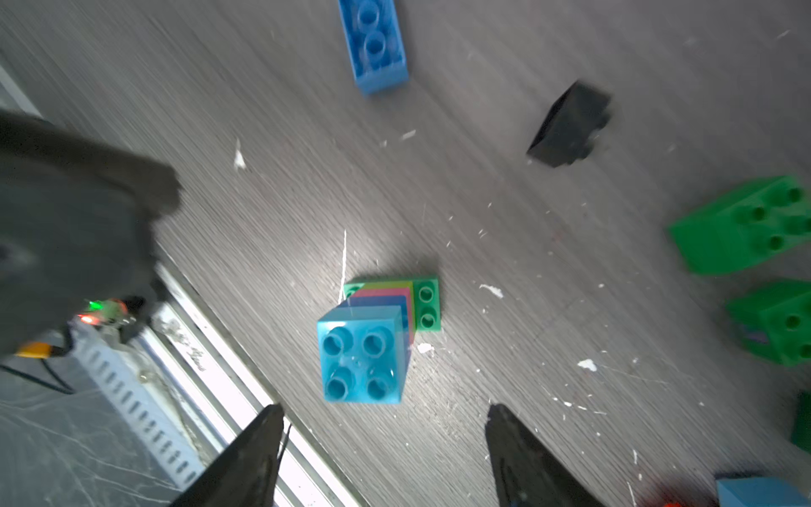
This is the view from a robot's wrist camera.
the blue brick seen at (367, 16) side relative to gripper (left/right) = left
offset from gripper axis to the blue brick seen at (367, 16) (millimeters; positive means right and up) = (-15, 130)
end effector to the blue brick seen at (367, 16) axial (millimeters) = 143
